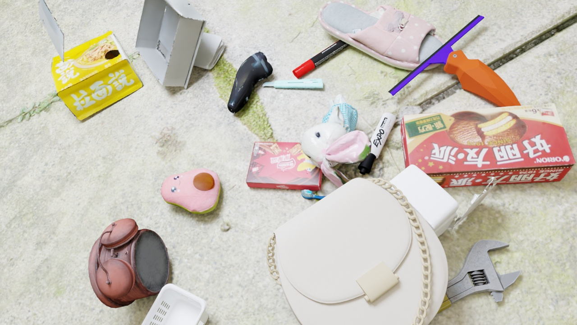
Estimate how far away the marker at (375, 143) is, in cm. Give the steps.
Edges: (391, 113), (362, 174)
Physical span parallel to the image plane ≈ 11.8 cm
Span in the image = √((391 - 362)² + (174 - 113)²) = 68 px
Focal length ≈ 410 px
Distance from the camera = focal length × physical span / span in the image = 410 × 11.8 / 68 = 71.1 cm
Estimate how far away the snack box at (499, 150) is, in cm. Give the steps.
Edges: (403, 152), (568, 141)
Physical span parallel to the image plane ≈ 26.7 cm
Span in the image = √((568 - 403)² + (152 - 141)²) = 165 px
Distance from the camera = focal length × physical span / span in the image = 410 × 26.7 / 165 = 66.3 cm
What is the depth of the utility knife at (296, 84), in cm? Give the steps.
Edges: (263, 84), (323, 83)
Physical span parallel to the image plane ≈ 12.3 cm
Span in the image = √((323 - 263)² + (84 - 83)²) = 60 px
Distance from the camera = focal length × physical span / span in the image = 410 × 12.3 / 60 = 84.0 cm
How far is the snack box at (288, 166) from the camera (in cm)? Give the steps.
Edges: (247, 170), (322, 174)
Physical span parallel to the image plane ≈ 13.5 cm
Span in the image = √((322 - 247)² + (174 - 170)²) = 75 px
Distance from the camera = focal length × physical span / span in the image = 410 × 13.5 / 75 = 73.8 cm
